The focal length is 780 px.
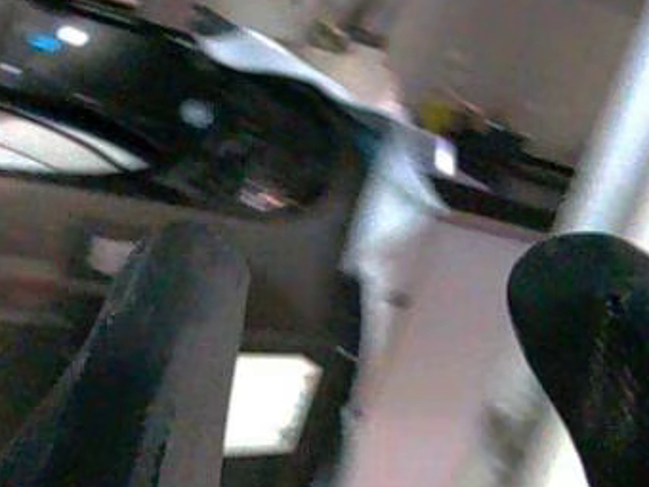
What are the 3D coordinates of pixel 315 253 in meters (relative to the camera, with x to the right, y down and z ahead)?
(-0.004, 0.004, 0.316)

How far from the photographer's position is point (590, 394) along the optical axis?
3.26 inches

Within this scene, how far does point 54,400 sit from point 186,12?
0.595 meters

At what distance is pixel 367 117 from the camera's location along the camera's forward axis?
36.7 cm

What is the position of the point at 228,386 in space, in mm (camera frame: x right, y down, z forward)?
(-11, 17, 91)

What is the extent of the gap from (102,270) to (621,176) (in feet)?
0.688

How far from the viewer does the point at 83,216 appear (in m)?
0.276

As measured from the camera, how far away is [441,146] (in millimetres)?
339

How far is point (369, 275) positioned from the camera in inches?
13.03

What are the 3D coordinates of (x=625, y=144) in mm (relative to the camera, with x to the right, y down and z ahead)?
(123, -41, 315)

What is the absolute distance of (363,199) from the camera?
324 mm

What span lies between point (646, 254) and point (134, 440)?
6.1cm

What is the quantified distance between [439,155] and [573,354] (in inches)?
10.03

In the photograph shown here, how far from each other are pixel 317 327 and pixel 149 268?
24.7cm

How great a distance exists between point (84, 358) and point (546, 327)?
54mm

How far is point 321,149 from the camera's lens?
1.167 ft

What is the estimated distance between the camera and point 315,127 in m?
0.378

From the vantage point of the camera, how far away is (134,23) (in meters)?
0.614
